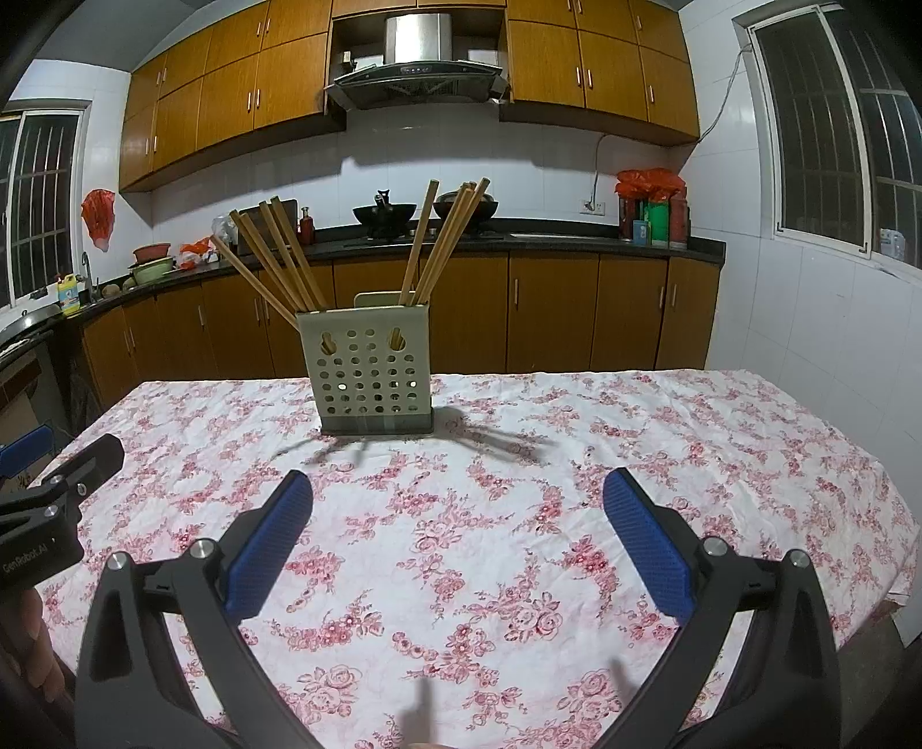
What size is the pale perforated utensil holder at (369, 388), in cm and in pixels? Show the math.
True span ≈ 15.8 cm
Edges: (361, 294), (367, 434)
Apparent span = √((367 - 361)² + (434 - 294)²) = 140 px
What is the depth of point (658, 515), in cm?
8.2
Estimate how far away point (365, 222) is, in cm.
156.7
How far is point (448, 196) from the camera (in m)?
1.556
